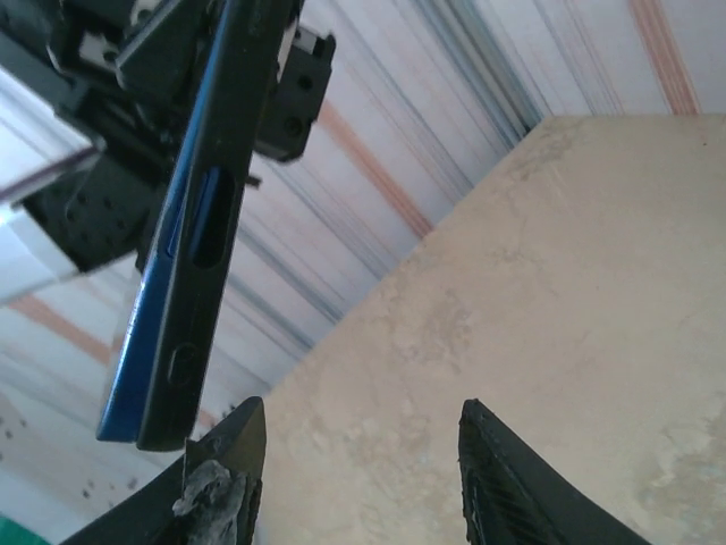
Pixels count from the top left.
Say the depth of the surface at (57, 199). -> 26.2 cm
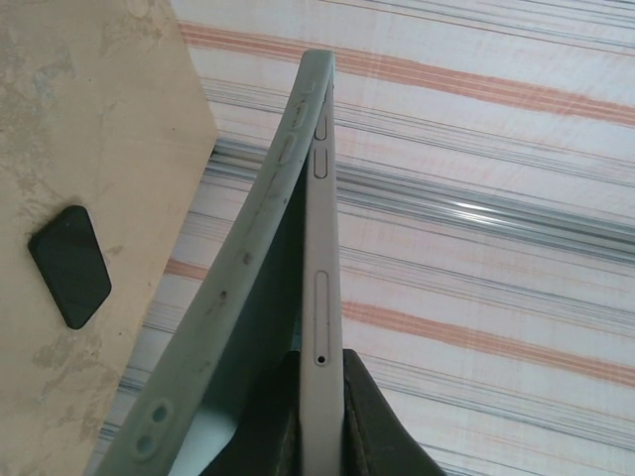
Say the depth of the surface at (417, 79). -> 54.2 cm
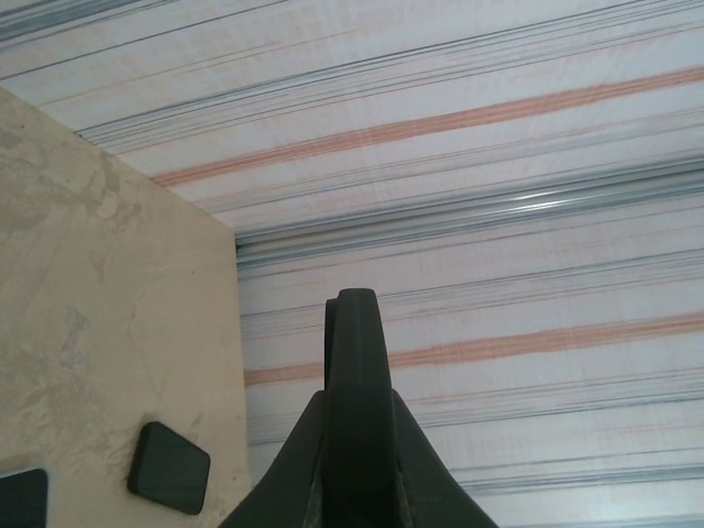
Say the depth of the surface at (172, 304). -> 56.9 cm
